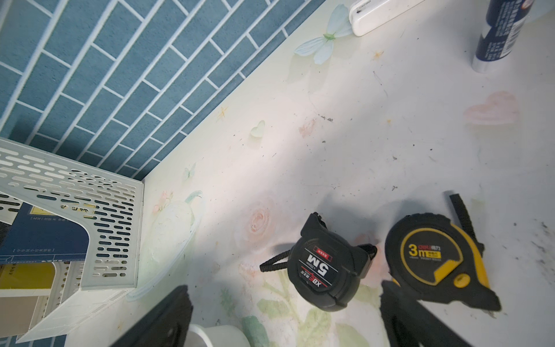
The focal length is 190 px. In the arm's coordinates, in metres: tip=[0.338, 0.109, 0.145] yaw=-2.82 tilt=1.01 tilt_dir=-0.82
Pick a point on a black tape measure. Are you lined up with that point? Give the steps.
Black tape measure: pixel (326, 265)
Where the gripper would land if it went straight down: (342, 284)
Offset right in the image ≈ -0.013 m
Offset up in the image ≈ 0.014 m
Image right, in the arm's axes = (cos(yaw), sin(yaw)) = (cos(-2.82), sin(-2.82)) = (-0.949, -0.316)
Image up, in the arm's axes = (-sin(yaw), cos(yaw)) = (0.316, -0.949)
Move = offset right × image right + offset up × image up = -0.013 × (-0.949, -0.316) + 0.014 × (0.316, -0.949) = (0.017, -0.009) m
Goal = tip + move = (0.338, 0.109) + (0.017, -0.009) = (0.355, 0.100) m
Length of the move = √(0.017² + (-0.009)²) = 0.019 m
Lined up (within 0.02 m)? 0.019 < 0.02, so yes
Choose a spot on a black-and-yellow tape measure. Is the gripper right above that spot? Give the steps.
Black-and-yellow tape measure: pixel (434, 251)
Where the gripper would land if it went straight down: (342, 284)
Offset right in the image ≈ 0.070 m
Offset up in the image ≈ 0.023 m
Image right, in the arm's axes = (cos(yaw), sin(yaw)) = (cos(-2.82), sin(-2.82)) = (-0.949, -0.316)
Image up, in the arm's axes = (-sin(yaw), cos(yaw)) = (0.316, -0.949)
Move = offset right × image right + offset up × image up = 0.070 × (-0.949, -0.316) + 0.023 × (0.316, -0.949) = (-0.059, -0.044) m
Goal = tip + move = (0.338, 0.109) + (-0.059, -0.044) = (0.279, 0.065) m
Length of the move = √((-0.059)² + (-0.044)²) = 0.074 m
Lined up (within 0.02 m)? 0.074 ≥ 0.02, so no
